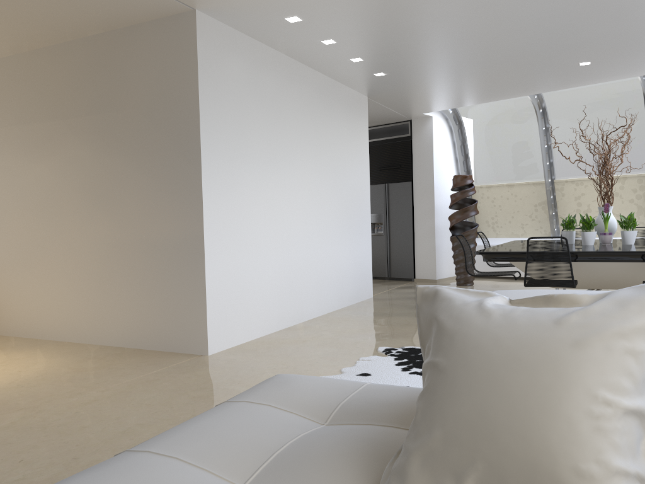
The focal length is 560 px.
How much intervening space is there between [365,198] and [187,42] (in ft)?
12.6

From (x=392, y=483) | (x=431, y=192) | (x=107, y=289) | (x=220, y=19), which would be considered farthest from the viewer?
(x=431, y=192)

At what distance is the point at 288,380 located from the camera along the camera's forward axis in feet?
6.92

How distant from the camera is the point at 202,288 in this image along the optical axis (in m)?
4.73

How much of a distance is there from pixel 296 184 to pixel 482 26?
2.43 m

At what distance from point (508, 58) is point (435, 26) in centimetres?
154

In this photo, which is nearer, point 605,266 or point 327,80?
point 605,266

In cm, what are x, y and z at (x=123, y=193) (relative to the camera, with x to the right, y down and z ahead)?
(-181, -44, 509)

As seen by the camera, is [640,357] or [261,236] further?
[261,236]

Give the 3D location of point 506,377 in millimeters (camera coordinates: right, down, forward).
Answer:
(349, 256, 1058)

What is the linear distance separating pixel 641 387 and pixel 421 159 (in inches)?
359

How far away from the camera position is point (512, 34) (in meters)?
5.53

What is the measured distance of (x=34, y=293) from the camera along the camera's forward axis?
224 inches

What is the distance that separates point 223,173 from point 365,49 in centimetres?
213

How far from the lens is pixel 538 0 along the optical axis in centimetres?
467

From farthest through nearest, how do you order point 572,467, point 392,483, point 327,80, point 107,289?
point 327,80, point 107,289, point 392,483, point 572,467

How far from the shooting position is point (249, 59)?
5.35 meters

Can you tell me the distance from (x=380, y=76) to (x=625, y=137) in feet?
14.4

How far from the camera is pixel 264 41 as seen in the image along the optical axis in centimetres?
550

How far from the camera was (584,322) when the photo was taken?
106 cm

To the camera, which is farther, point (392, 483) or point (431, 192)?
point (431, 192)

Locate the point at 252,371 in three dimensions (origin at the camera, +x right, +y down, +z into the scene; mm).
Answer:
(-525, 968, 4177)

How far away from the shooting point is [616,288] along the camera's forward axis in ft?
19.0
